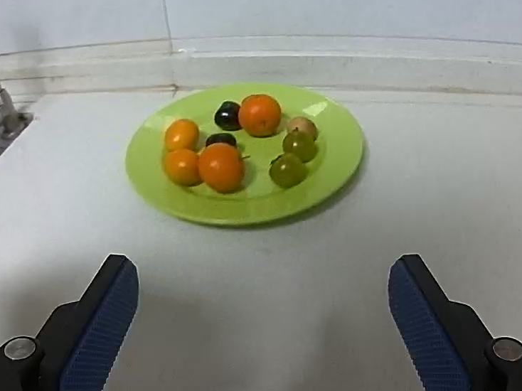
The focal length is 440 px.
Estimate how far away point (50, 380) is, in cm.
6.7
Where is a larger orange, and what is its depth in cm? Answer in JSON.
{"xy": [219, 163], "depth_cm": 35.0}
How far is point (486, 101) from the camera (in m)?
0.47
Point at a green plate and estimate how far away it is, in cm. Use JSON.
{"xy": [262, 202], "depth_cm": 34.4}
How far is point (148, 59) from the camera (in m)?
0.53
